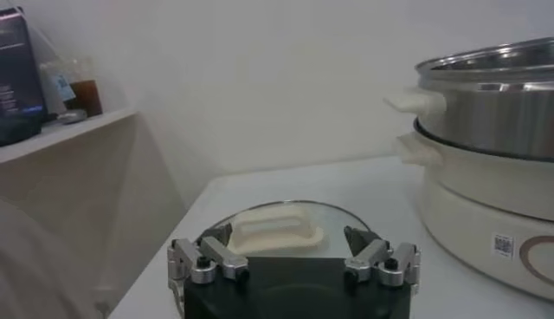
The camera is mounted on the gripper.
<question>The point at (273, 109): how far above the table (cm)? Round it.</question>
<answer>It's 14 centimeters up.</answer>
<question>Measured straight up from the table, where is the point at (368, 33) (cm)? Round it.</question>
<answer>Its height is 26 centimeters.</answer>
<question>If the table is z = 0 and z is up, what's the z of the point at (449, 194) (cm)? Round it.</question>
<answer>Its height is 9 centimeters.</answer>
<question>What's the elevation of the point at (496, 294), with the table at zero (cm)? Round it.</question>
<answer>It's 0 centimeters up.</answer>
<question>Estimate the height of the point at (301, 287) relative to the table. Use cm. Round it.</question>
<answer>It's 18 centimeters up.</answer>
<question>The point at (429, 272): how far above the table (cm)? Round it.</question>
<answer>It's 0 centimeters up.</answer>
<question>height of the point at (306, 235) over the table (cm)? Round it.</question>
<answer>It's 3 centimeters up.</answer>
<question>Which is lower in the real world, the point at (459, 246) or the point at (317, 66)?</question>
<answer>It's the point at (459, 246).</answer>
